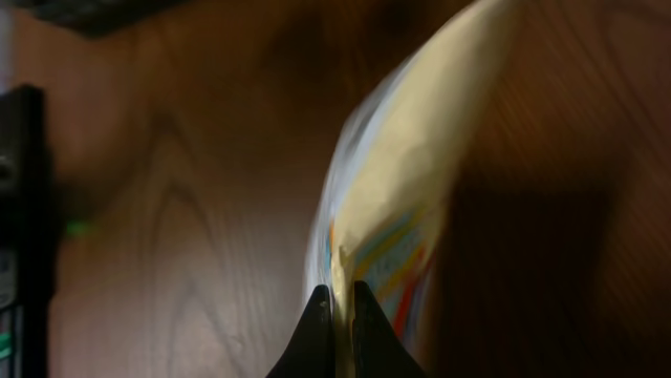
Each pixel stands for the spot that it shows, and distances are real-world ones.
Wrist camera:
As the crow flies, the point at 478,329 to the point at 579,264 is 91 millimetres.
The distance between the lens and the point at 130,69 is 441 millimetres.
The point at 545,55 is at a depth of 315 millimetres.
The distance from the camera to the point at 634,20 comes out to 307 millimetres.
The depth of the point at 478,329 is 257 millimetres.
